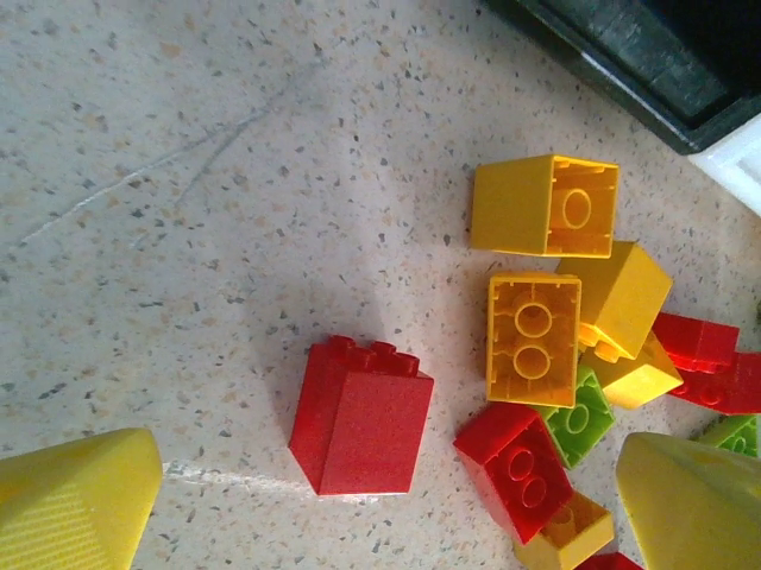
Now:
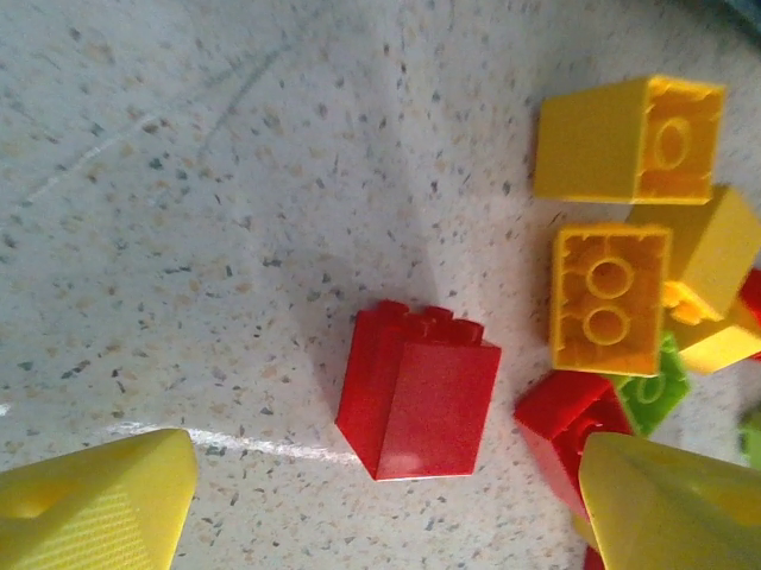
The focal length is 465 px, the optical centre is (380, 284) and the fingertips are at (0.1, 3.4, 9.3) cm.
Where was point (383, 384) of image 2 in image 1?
[329, 409]
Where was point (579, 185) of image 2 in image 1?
[503, 240]
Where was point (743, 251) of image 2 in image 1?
[650, 298]
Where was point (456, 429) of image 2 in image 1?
[393, 450]
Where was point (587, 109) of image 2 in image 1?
[509, 177]
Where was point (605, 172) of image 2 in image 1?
[523, 230]
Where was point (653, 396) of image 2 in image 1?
[580, 426]
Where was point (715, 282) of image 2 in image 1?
[626, 325]
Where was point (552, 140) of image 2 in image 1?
[484, 200]
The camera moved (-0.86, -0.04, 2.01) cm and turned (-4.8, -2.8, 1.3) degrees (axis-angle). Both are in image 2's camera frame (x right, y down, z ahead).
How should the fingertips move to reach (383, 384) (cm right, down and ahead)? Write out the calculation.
Match in image 1: (329, 409)
Lens distortion: small
Without the rotation = (329, 409) rotated by (4.8, 2.8, -1.3) degrees = (355, 368)
Shift in x = 355 - 383 = -28 px
Pixels from centre = 355 - 380 = -25 px
Depth = (focal length × move right - pixels from centre × move ahead) / shift = (465 × (-0.86) - (-25) × 2.01) / (-28) = (-399.9 - (-50.25)) / (-28) = -349.65 / (-28) = 12.5 cm
Right of the camera = (x - centre x) × depth / focal length = (383 - 380) × 12.5 / 465 = 0.1 cm
Down from the camera = (y - centre y) × depth / focal length = (384 - 284) × 12.5 / 465 = 2.7 cm
Offset = (right, down, depth) - fingertips = (0.1, 2.7, 12.5) - (0.1, 3.4, 9.3) = (0.0, -0.7, 3.2) cm
Would the fingertips close on that exact spot? no
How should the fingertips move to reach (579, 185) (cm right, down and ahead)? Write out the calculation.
Match in image 1: (503, 240)
Lens distortion: small
Without the rotation = (503, 240) rotated by (4.8, 2.8, -1.3) degrees = (528, 196)
Shift in x = 528 - 579 = -51 px
Pixels from centre = 528 - 380 = 148 px
Depth = (focal length × move right - pixels from centre × move ahead) / shift = (465 × (-0.86) - 148 × 2.01) / (-51) = (-399.9 - 297.48) / (-51) = -697.38 / (-51) = 13.7 cm
Right of the camera = (x - centre x) × depth / focal length = (579 - 380) × 13.7 / 465 = 5.9 cm
Down from the camera = (y - centre y) × depth / focal length = (185 - 284) × 13.7 / 465 = -2.9 cm
Offset = (right, down, depth) - fingertips = (5.9, -2.9, 13.7) - (0.1, 3.4, 9.3) = (5.8, -6.3, 4.4) cm
Would the fingertips close on that exact spot? no
